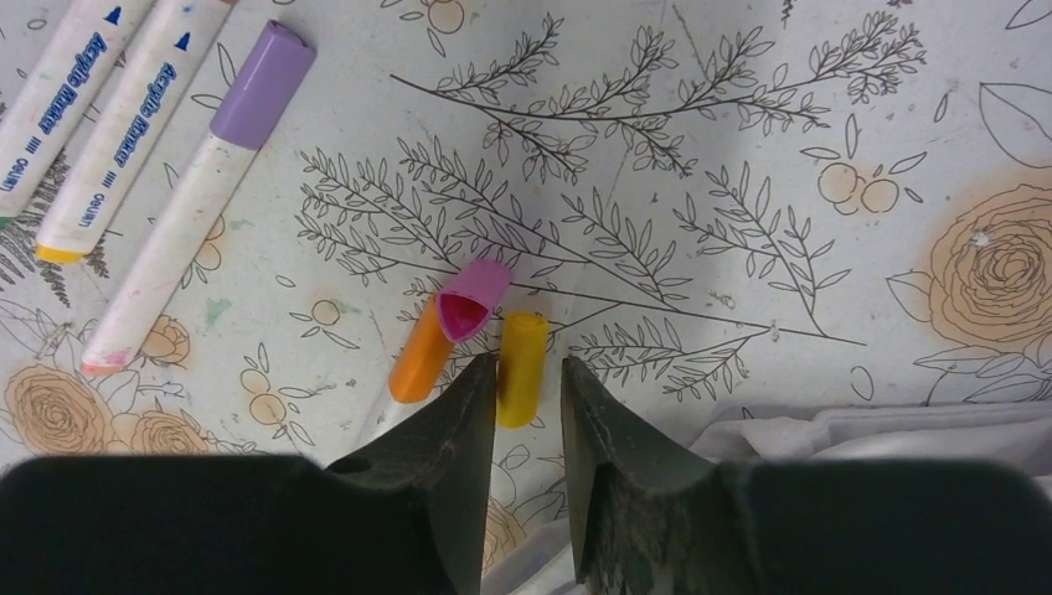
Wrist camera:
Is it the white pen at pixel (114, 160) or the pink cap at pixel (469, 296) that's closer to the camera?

The pink cap

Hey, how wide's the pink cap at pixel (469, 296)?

0.012 meters

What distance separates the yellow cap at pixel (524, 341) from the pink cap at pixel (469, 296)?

0.031 meters

